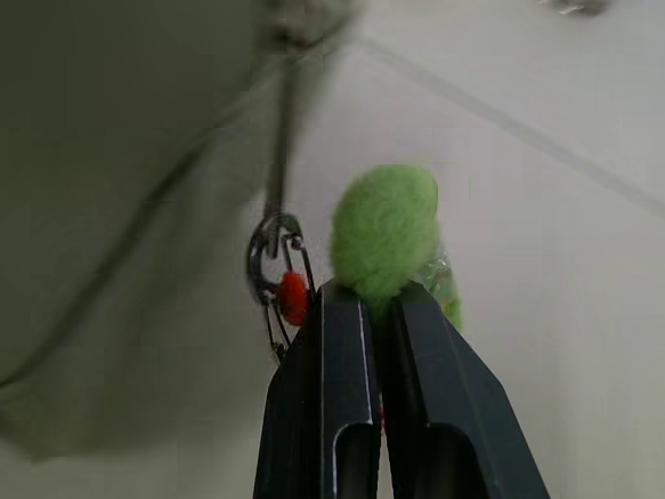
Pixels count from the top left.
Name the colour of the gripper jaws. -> Black or very dark grey
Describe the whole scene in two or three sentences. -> Dark gripper jaws reach in from the bottom of the view and meet at a fuzzy green object. Just to the left, a dark metal clip with a bit of red on it hangs from a cord or strap. The background is a plain, pale surface with a faint line across it, and a blurry grey-green shape fills the upper left.
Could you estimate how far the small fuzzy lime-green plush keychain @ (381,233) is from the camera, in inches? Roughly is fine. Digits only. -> 3
